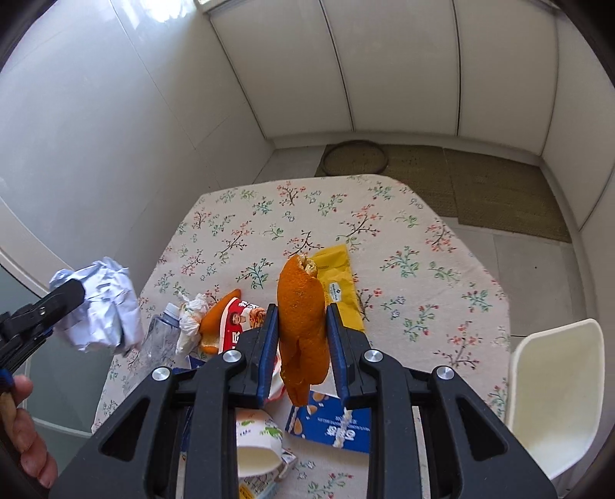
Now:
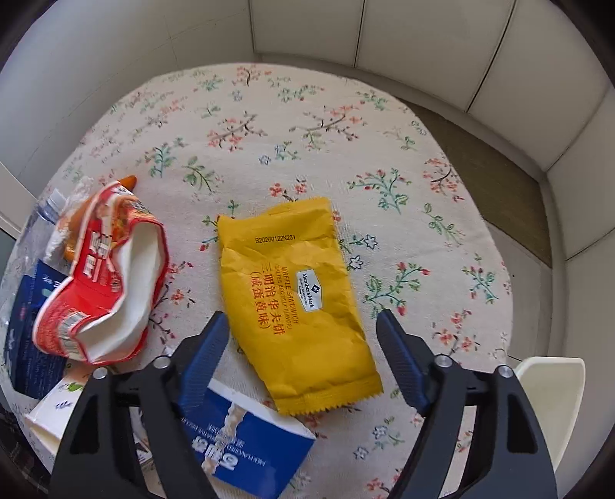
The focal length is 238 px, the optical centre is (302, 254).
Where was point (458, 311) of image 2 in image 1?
[462, 322]
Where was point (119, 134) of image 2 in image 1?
[203, 255]
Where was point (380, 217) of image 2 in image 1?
[404, 283]
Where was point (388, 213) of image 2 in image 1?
[408, 279]
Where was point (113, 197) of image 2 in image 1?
[246, 310]
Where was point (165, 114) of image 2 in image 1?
[239, 237]
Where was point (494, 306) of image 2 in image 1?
[490, 311]
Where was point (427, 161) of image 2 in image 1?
[427, 230]
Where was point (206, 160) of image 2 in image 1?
hidden
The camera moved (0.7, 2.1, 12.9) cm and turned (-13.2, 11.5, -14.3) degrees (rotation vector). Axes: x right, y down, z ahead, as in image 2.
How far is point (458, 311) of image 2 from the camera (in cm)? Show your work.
Same point in image 1: (462, 322)
Lens distortion: too large to triangulate
Estimated depth ≈ 14.0 cm
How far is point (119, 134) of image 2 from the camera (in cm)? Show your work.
Same point in image 1: (203, 255)
Lens distortion: too large to triangulate
Estimated depth ≈ 20.9 cm
